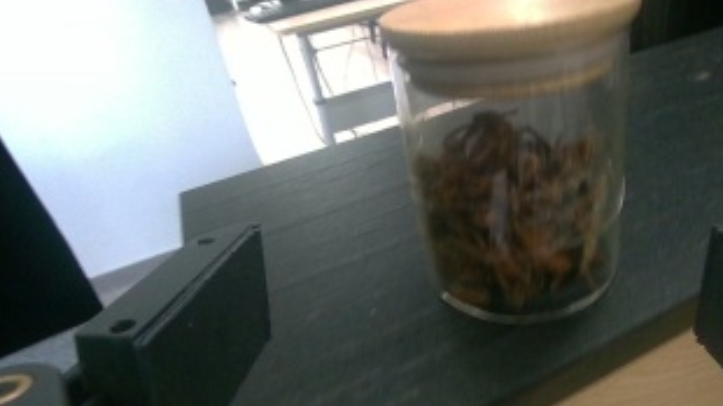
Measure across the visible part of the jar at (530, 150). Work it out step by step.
True size ≈ 5.9 cm
Edges: (408, 168), (620, 138)
Size in the image = √((620 - 408)² + (168 - 138)²) = 214 px
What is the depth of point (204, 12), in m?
1.49
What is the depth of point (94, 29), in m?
1.37
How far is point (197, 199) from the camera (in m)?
0.26
